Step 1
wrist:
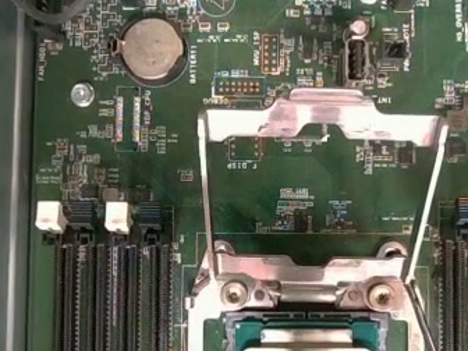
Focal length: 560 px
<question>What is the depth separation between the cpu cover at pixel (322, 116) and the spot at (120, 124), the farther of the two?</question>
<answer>5.4 cm</answer>
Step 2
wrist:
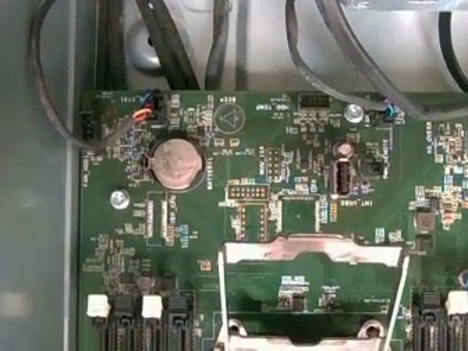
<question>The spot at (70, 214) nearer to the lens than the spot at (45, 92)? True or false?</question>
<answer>false</answer>
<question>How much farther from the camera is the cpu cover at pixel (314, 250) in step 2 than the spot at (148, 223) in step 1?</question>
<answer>4.7 cm</answer>
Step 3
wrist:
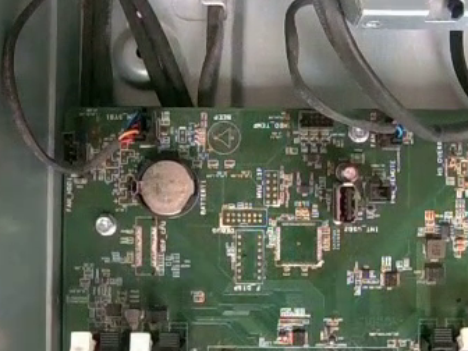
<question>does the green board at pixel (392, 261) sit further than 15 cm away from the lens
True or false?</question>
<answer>true</answer>
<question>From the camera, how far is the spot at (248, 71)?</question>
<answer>22.4 cm</answer>
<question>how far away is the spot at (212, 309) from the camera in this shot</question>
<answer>20.7 cm</answer>
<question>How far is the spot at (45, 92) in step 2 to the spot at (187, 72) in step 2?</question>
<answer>6.6 cm</answer>
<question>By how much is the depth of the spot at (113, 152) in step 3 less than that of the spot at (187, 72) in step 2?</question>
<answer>4.3 cm</answer>
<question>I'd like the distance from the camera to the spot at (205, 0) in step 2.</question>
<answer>24.7 cm</answer>
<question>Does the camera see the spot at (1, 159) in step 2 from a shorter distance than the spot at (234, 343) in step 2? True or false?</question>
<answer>true</answer>
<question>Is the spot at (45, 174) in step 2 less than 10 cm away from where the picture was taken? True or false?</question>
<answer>false</answer>
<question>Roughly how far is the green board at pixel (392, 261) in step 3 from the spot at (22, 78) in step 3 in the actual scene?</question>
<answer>14.3 cm</answer>
